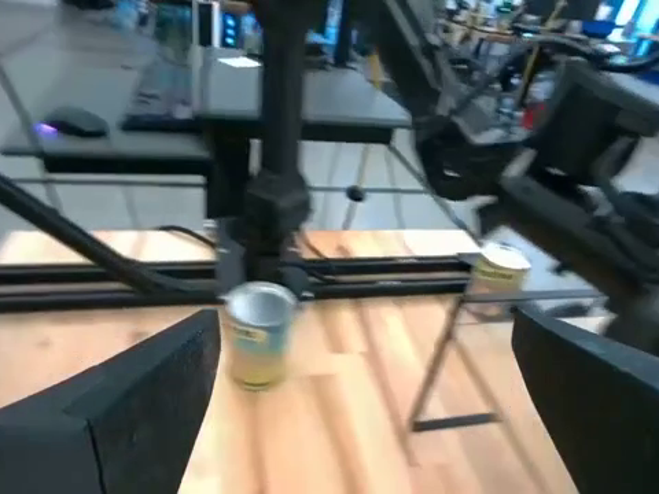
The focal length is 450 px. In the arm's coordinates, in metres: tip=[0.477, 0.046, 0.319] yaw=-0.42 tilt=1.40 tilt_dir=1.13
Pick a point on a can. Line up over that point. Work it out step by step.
Can: pixel (260, 302)
Where the gripper would land: below the image
Gap right in the image ≈ -0.061 m
Gap up in the image ≈ 0.285 m
Image right, in the arm's axes = (cos(yaw), sin(yaw)) = (cos(-0.42), sin(-0.42)) = (0.913, -0.408)
Image up, in the arm's axes = (-sin(yaw), cos(yaw)) = (0.408, 0.913)
Move = gap right · image right + gap up · image up = -0.061 · (0.913, -0.408) + 0.285 · (0.408, 0.913) = (0.061, 0.285) m
Goal = tip + move = (0.477, 0.046) + (0.061, 0.285) = (0.538, 0.331) m
Length of the move = √(0.061² + 0.285²) = 0.291 m
Lined up before moving (within 0.02 m)? 0.291 ≥ 0.02, so no
